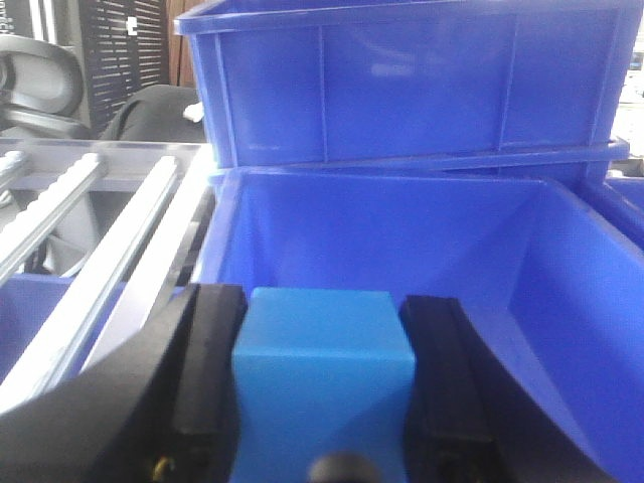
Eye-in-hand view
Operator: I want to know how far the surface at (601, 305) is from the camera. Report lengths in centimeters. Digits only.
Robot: 41.9
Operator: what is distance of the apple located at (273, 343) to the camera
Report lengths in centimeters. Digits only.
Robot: not in view
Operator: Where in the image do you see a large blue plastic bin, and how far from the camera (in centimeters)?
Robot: (564, 273), 47.6 cm
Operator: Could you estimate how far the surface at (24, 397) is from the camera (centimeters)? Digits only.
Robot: 46.5
